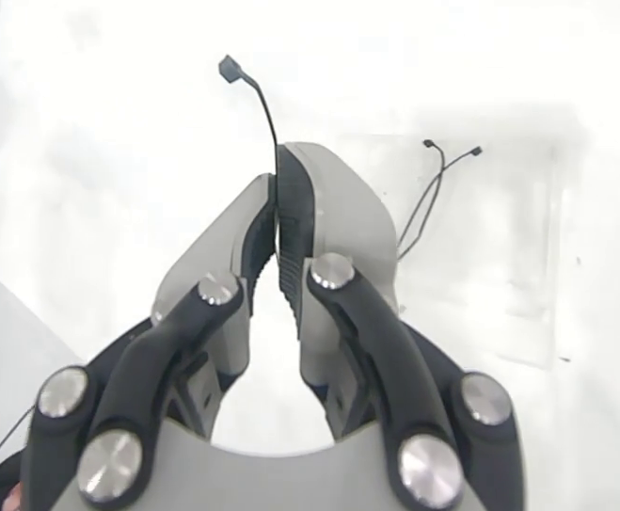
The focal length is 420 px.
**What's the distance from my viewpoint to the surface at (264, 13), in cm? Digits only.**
23.4

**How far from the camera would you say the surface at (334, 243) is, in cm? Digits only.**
9.4

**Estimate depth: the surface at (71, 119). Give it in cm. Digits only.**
34.1

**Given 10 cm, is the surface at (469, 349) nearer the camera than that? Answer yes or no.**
no

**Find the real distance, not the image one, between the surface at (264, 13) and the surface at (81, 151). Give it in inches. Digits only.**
8.4

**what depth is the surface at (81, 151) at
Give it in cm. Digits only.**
34.2

